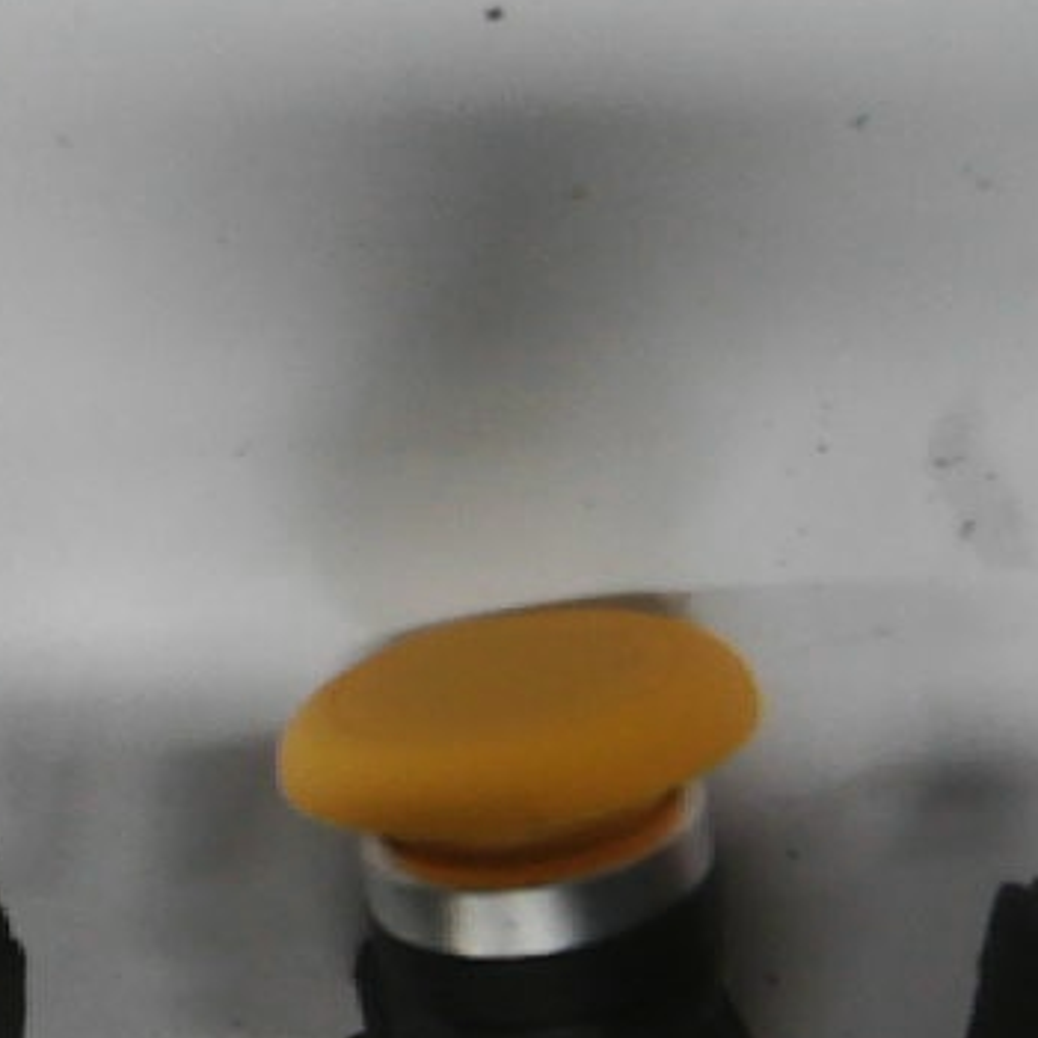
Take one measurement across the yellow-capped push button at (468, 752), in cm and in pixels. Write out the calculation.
Physical size: about 4.1 cm
Opposite edges: (284, 783), (758, 704)
Apparent size = sqrt((758 - 284)^2 + (783 - 704)^2) = 481 px
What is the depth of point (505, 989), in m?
0.107
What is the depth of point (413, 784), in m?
0.105
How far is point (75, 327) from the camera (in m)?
0.126
